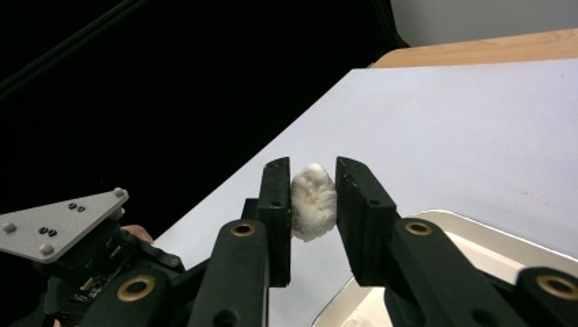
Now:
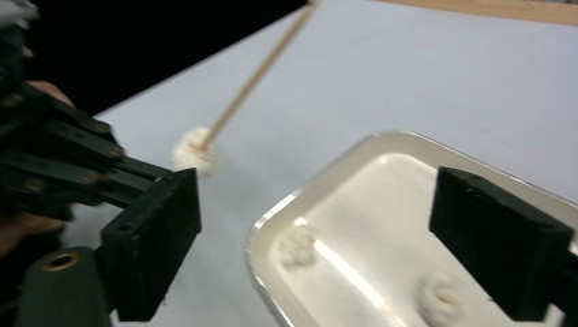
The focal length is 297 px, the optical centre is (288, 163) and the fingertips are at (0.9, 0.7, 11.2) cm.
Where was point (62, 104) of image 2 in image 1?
[146, 245]
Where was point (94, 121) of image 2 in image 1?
[170, 255]
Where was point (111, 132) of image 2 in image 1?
[181, 264]
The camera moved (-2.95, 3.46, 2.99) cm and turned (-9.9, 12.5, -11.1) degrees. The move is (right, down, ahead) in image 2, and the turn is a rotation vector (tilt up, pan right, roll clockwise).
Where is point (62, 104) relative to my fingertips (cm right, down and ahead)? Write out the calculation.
Same point in image 1: (146, 245)
Lens distortion: small
With the camera's turn undone = (146, 245) rotated by (9.9, -12.5, 11.1) degrees = (51, 161)
Disparity in y = 161 - 104 = 57 px
Pixels from centre = 161 - 163 = -2 px
Depth = (focal length · move down - pixels from centre · move ahead) / disparity = (297 · 3.46 - (-2) · 2.99) / 57 = (1027.62 - (-5.98)) / 57 = 1033.6 / 57 = 18.1 cm
Right of the camera ≈ -13.9 cm
Down from the camera ≈ -3.7 cm
Offset = (right, down, depth) - fingertips = (-13.9, -3.7, 18.1) - (0.9, 0.7, 11.2) = (-14.8, -4.4, 6.9) cm
Between the fingers? no
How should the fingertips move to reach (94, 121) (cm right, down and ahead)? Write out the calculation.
Same point in image 1: (170, 255)
Lens distortion: small
With the camera's turn undone = (170, 255) rotated by (9.9, -12.5, 11.1) degrees = (80, 176)
Disparity in y = 176 - 121 = 55 px
Pixels from centre = 176 - 163 = 13 px
Depth = (focal length · move down - pixels from centre · move ahead) / disparity = (297 · 3.46 - 13 · 2.99) / 55 = (1027.62 - 38.87) / 55 = 988.75 / 55 = 18.0 cm
Right of the camera = (x - centre x) · depth / focal length = (94 - 288) · 18.0 / 297 = -11.8 cm
Down from the camera = (y - centre y) · depth / focal length = (121 - 163) · 18.0 / 297 = -2.5 cm
Offset = (right, down, depth) - fingertips = (-11.8, -2.5, 18.0) - (0.9, 0.7, 11.2) = (-12.7, -3.2, 6.8) cm
Between the fingers? no
